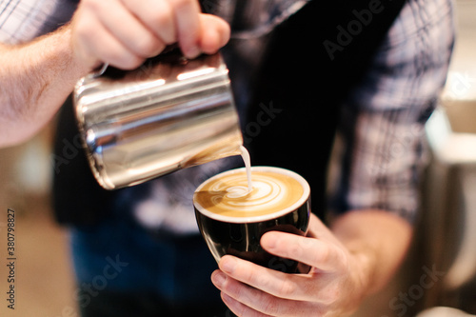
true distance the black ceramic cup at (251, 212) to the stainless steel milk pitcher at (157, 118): 10.8cm
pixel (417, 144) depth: 61.8cm
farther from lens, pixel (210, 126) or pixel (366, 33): pixel (366, 33)
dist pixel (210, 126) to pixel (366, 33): 27.5cm
